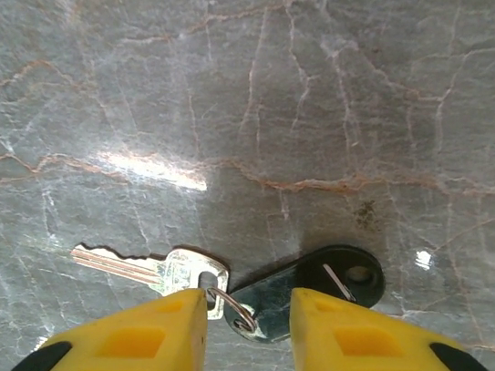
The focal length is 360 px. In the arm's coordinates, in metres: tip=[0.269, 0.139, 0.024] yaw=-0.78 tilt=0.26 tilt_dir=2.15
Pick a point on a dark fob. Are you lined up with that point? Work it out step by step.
Dark fob: pixel (326, 283)
Spot straight below the gripper: (257, 280)
Gap right in the image: about 0.020 m
Gap up in the image: about 0.003 m
Image right, in the arm's axes = (cos(yaw), sin(yaw)) = (cos(-0.78), sin(-0.78)) = (0.711, -0.703)
Image up, in the arm's axes = (-sin(yaw), cos(yaw)) = (0.703, 0.711)
Move = gap right * image right + gap up * image up = 0.020 * (0.711, -0.703) + 0.003 * (0.703, 0.711) = (0.016, -0.012) m
Target = tip + move = (0.269, 0.139) + (0.016, -0.012) = (0.285, 0.127) m
Distance to move = sqrt(0.016^2 + (-0.012)^2) = 0.02000 m
Lined up (within 0.02 m)? 0.02000 >= 0.02, so no
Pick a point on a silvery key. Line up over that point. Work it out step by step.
Silvery key: pixel (135, 266)
Spot straight below the gripper: (257, 280)
Gap right in the image: about -0.039 m
Gap up in the image: about -0.003 m
Image right, in the arm's axes = (cos(yaw), sin(yaw)) = (cos(-0.78), sin(-0.78)) = (0.711, -0.703)
Image up, in the arm's axes = (-sin(yaw), cos(yaw)) = (0.703, 0.711)
Move = gap right * image right + gap up * image up = -0.039 * (0.711, -0.703) + (-0.003) * (0.703, 0.711) = (-0.030, 0.025) m
Target = tip + move = (0.269, 0.139) + (-0.030, 0.025) = (0.239, 0.164) m
Distance to move = sqrt((-0.030)^2 + 0.025^2) = 0.039 m
Lined up before moving (within 0.02 m)? 0.039 >= 0.02, so no
